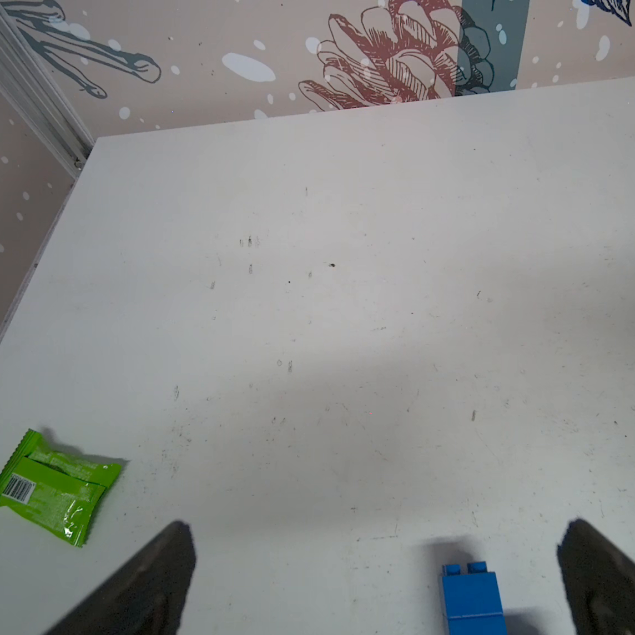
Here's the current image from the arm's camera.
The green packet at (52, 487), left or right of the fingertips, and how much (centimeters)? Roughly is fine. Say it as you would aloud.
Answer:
left: twenty-three centimetres
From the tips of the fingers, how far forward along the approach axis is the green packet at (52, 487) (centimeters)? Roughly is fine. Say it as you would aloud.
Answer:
thirteen centimetres
